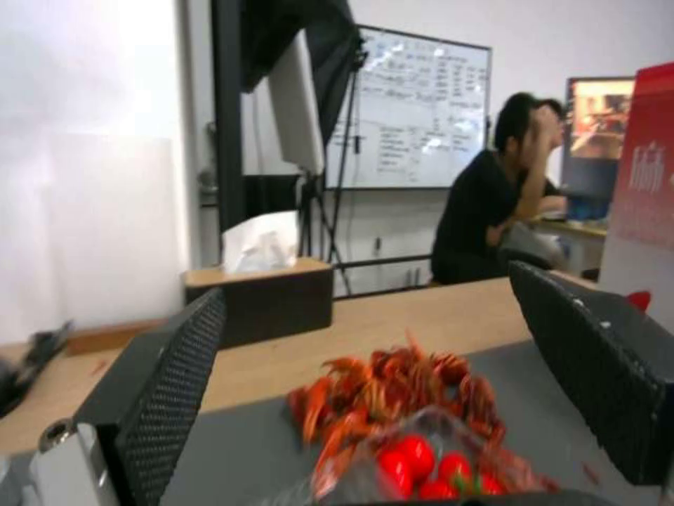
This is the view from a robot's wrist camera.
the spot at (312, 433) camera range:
0.33 meters
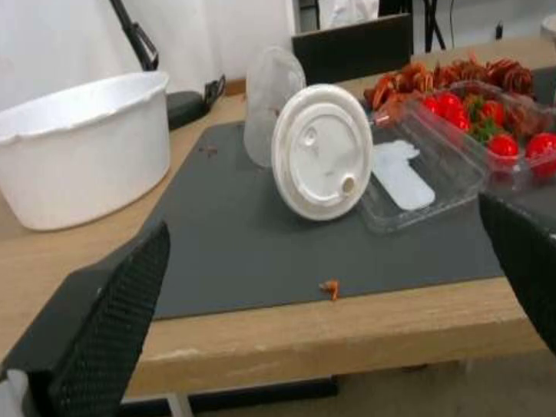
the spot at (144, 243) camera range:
0.10 meters
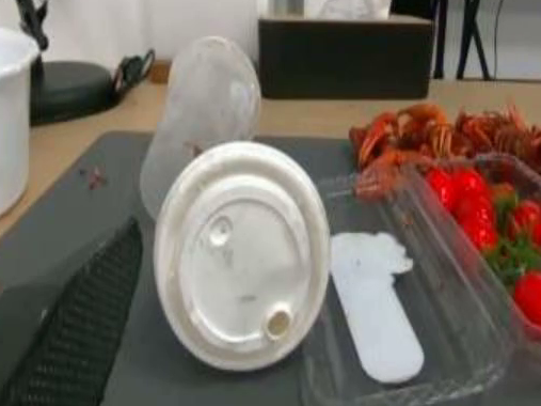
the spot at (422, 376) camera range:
0.28 meters
